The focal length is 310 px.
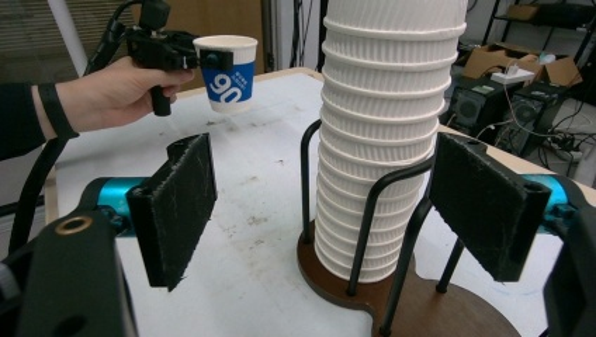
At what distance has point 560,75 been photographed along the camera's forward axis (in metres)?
2.06

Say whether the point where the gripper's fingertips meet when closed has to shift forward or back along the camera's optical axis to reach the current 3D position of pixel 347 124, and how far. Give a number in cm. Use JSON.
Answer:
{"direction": "forward", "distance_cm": 7.1}

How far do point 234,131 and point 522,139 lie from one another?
157.5 centimetres

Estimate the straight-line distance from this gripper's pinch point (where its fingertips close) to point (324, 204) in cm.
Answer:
12.5

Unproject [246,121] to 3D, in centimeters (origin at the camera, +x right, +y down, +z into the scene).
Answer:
(-8.7, -8.0, 52.4)

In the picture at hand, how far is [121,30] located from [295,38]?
109.8 cm

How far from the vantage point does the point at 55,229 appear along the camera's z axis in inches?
2.42

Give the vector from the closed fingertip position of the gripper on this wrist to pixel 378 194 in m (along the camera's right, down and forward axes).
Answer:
(0.040, 0.009, 0.072)

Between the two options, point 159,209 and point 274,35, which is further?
point 274,35

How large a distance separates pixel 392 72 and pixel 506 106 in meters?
1.71

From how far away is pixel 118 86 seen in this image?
355mm

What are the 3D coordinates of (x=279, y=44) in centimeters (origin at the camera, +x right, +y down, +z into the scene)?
(-12.5, -82.9, 204.0)

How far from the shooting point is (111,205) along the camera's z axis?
0.247ft

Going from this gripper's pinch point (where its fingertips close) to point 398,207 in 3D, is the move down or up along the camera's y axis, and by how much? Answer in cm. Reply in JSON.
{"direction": "down", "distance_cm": 2.0}

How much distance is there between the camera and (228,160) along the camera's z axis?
0.42 metres

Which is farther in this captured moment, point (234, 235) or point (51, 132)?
point (51, 132)

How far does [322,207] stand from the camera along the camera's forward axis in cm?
23.8

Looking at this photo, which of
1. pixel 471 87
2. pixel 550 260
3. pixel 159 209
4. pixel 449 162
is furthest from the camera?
pixel 471 87

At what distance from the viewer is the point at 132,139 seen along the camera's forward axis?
18.49 inches

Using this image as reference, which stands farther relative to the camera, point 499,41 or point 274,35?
point 499,41

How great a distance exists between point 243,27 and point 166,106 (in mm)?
1660

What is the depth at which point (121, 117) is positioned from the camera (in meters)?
0.38

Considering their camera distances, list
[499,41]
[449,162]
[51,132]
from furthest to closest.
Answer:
[499,41] → [51,132] → [449,162]

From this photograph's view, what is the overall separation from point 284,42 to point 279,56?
0.11 meters

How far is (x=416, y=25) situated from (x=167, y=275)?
0.486ft

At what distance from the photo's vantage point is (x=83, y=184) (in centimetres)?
37.9

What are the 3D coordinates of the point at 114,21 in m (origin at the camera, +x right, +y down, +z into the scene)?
(-0.230, -0.184, 0.380)
